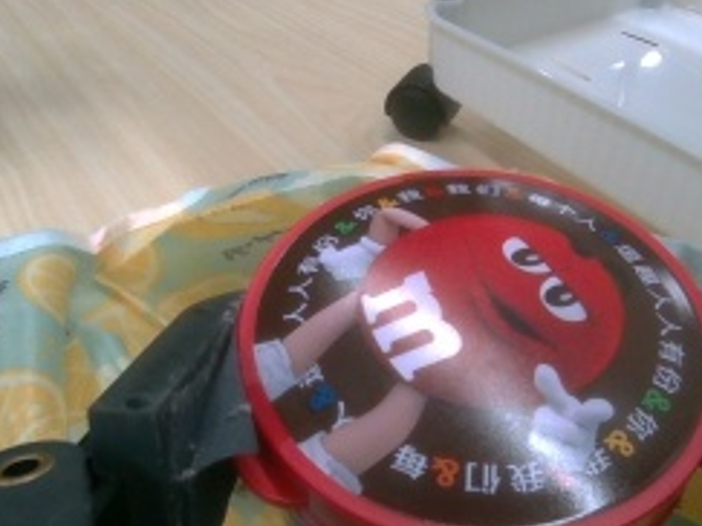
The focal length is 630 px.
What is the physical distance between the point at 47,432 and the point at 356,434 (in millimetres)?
121

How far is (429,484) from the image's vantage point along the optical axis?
6.4cm

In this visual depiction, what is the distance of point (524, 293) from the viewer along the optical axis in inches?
3.24

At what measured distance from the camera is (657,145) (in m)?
0.209

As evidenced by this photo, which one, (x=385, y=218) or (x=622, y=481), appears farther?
(x=385, y=218)

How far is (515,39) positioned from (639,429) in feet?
1.021

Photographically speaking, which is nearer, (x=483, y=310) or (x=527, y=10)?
(x=483, y=310)

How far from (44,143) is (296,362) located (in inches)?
13.62

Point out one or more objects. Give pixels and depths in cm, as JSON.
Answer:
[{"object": "cartoon character", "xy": [478, 359], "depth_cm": 7.5}]

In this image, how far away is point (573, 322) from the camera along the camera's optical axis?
0.079 metres

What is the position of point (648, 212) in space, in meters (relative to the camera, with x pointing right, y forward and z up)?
(0.110, 0.223, 0.019)

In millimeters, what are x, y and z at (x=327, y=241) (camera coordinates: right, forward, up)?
(-3, 92, 3)

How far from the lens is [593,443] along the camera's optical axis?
0.219 feet

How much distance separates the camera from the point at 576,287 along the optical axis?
83mm

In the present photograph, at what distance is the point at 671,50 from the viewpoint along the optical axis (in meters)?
0.345

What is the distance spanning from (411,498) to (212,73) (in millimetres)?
405

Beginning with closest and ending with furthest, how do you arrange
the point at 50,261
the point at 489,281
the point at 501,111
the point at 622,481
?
the point at 622,481
the point at 489,281
the point at 50,261
the point at 501,111

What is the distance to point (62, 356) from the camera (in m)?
0.180
